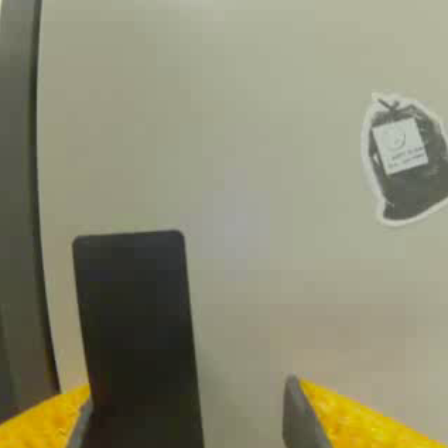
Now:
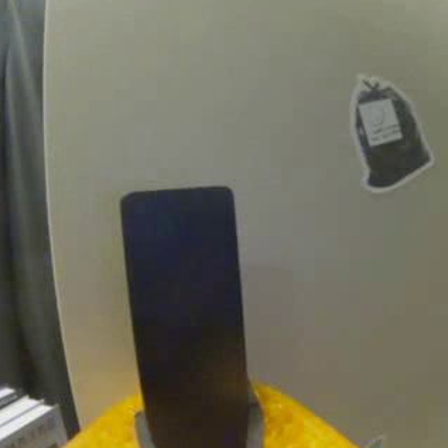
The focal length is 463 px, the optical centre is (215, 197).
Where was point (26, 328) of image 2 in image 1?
out of view
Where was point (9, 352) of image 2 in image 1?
out of view
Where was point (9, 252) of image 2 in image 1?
out of view
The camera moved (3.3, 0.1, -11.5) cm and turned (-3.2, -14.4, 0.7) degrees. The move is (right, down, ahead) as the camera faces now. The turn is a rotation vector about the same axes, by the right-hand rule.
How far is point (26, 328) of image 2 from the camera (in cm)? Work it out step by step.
Same point in image 1: out of view, so can't triangulate
Estimated depth ≈ 87.4 cm
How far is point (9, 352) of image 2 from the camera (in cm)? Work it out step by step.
Same point in image 1: out of view, so can't triangulate
Estimated depth ≈ 84.4 cm
